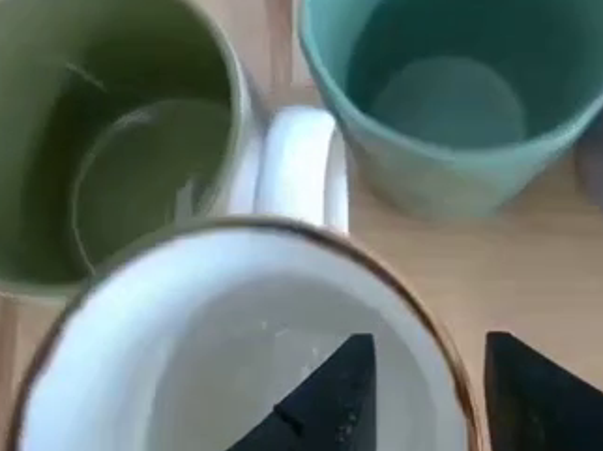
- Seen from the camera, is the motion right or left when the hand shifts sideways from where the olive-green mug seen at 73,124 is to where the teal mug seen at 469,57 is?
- Right.
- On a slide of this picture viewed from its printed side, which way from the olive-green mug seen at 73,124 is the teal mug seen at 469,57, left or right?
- Right.
